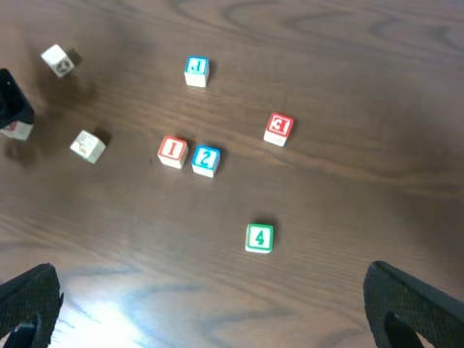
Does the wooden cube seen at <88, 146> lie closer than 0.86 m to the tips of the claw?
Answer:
Yes
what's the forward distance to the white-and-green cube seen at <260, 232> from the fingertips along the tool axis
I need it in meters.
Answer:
0.239
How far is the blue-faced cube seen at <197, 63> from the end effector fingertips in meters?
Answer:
0.409
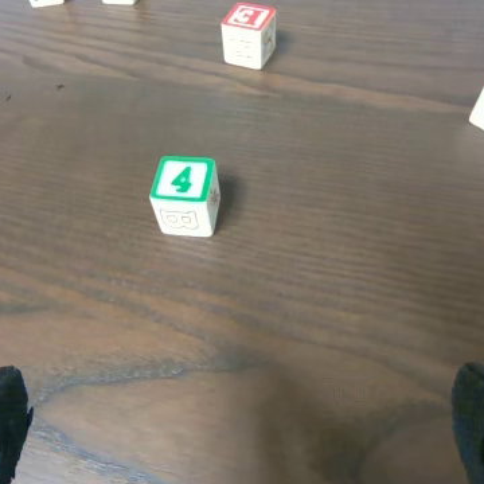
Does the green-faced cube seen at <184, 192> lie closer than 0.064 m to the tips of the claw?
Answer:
No
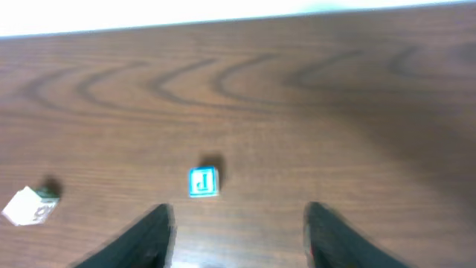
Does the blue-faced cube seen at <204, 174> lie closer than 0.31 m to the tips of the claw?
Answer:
Yes
